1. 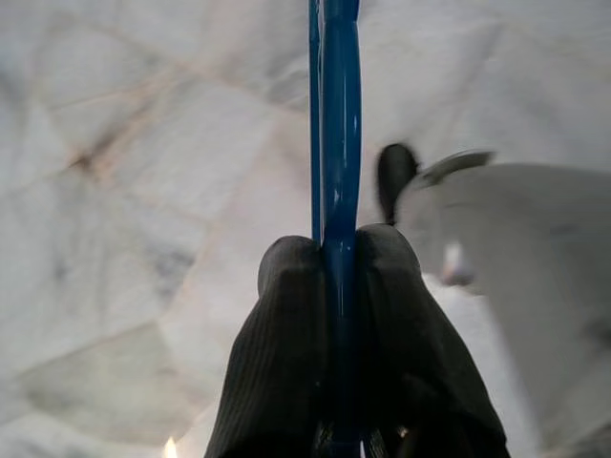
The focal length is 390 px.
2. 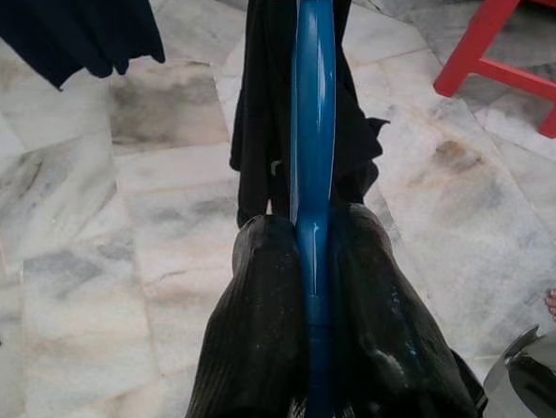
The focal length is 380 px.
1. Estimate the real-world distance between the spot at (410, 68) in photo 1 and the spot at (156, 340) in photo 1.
Around 63.0 cm.
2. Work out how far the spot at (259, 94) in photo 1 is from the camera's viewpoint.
Around 60.8 cm.
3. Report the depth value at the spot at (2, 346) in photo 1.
Around 78.2 cm.
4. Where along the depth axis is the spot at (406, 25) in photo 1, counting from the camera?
Around 57.2 cm.
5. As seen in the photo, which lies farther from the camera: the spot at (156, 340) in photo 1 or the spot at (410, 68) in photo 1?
The spot at (156, 340) in photo 1.
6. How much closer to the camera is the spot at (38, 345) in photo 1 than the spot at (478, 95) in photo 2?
25.8 cm.
